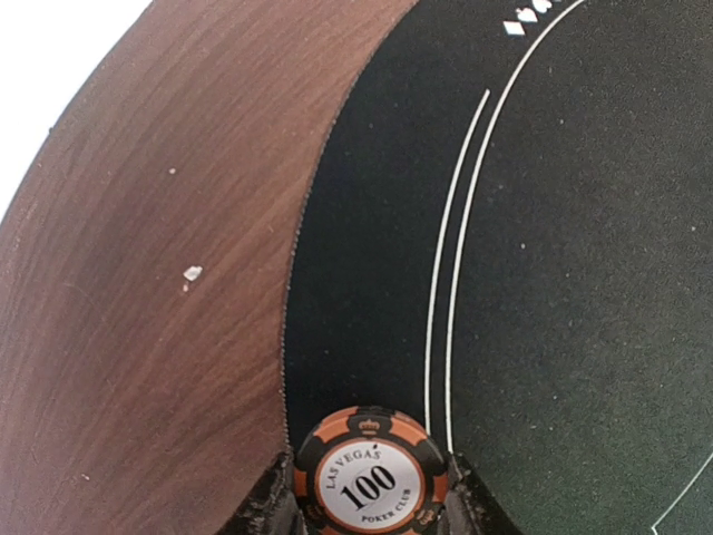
If you measured straight from pixel (457, 201) to pixel (420, 109) with a ruler, what would you get?
1) 1 cm
2) 7 cm
3) 4 cm
4) 2 cm
3

Looking at this photo, what's the depth of pixel (420, 109)?
1) 8 cm
2) 12 cm
2

Check whether the distance from the camera to pixel (291, 40) exceeds 30 cm.
1) Yes
2) No
2

